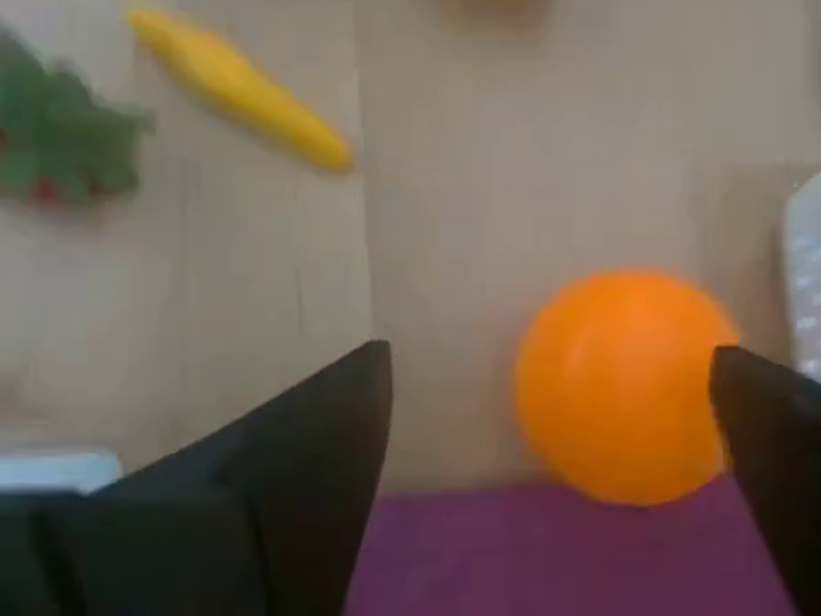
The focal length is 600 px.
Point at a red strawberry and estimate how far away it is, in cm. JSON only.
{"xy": [34, 143], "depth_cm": 13.1}
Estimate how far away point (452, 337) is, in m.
0.160
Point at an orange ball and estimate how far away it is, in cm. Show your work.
Pixel: (622, 339)
Edges: (609, 502), (636, 270)
Apparent size = √((636 - 609)² + (502 - 270)²) = 234 px
Actual size ≈ 5.0 cm
Distance = focal length · actual size / apparent size = 600 · 5.0 / 234 = 12.8 cm
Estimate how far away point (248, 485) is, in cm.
6.0
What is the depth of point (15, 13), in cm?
15.8
